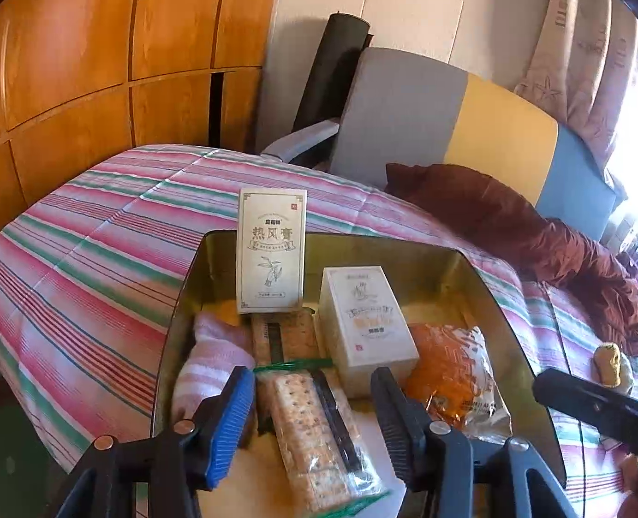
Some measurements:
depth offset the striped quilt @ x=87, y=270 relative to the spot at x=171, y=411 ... 111 mm
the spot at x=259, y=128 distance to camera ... 1299 mm
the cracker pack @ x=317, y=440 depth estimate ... 129 mm
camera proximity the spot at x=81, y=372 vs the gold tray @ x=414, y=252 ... The spot at x=81, y=372
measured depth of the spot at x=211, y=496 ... 101 mm
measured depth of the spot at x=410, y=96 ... 813 mm
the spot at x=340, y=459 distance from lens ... 123 mm
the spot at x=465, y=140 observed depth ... 799 mm
